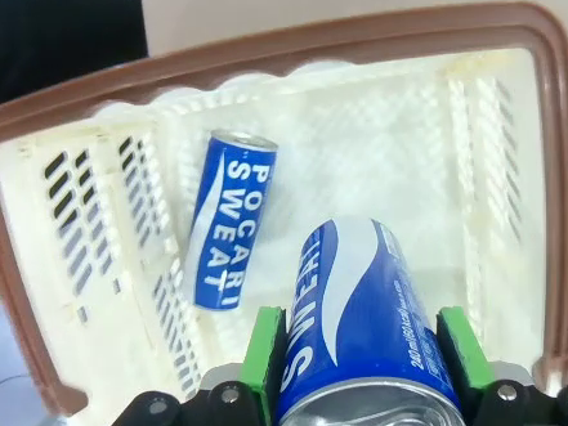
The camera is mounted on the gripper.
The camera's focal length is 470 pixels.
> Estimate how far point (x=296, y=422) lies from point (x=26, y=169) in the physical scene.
approx. 7.3 in
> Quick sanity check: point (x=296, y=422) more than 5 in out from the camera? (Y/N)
N
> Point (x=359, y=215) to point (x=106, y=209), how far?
approx. 7.4 in
